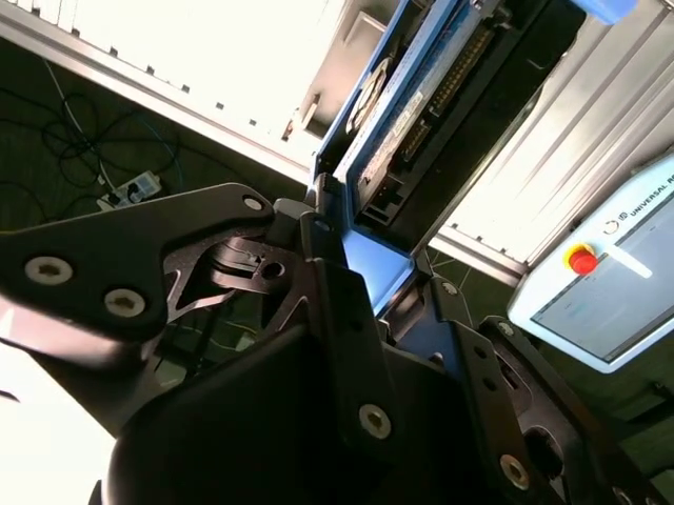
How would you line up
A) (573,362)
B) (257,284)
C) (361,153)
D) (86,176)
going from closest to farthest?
(257,284) < (361,153) < (86,176) < (573,362)

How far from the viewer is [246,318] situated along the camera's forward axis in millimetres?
1678

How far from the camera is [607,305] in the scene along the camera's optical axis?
55.6 cm

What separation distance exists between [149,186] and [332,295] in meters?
1.473

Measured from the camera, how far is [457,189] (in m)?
0.127

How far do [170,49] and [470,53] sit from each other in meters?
0.417

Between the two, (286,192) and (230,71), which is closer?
(230,71)

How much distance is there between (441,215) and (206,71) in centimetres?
40.2

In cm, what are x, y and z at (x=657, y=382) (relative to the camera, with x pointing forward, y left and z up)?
(183.5, -143.5, -58.9)

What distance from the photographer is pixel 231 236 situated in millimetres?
102

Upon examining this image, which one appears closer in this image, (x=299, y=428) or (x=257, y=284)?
(x=299, y=428)

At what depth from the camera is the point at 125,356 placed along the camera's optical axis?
6.5 centimetres

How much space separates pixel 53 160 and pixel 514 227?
1461 millimetres

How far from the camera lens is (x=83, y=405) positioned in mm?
61

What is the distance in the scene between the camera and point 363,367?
7.6 cm

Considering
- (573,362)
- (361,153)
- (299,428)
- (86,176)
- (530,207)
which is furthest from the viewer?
(573,362)

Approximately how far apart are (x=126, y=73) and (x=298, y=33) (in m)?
0.191

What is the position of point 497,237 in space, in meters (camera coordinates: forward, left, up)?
(0.544, -0.212, 0.017)

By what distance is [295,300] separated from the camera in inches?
3.88

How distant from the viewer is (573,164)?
0.492m

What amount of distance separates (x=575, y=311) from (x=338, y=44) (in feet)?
1.499

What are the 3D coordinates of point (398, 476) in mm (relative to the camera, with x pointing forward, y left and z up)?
(66, -10, -36)

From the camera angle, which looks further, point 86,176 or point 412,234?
point 86,176
